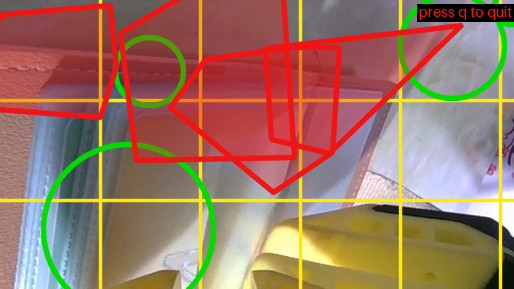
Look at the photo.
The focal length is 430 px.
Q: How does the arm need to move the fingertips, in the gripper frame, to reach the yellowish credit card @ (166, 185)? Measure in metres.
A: left 0.010 metres, up 0.018 metres, forward 0.005 metres
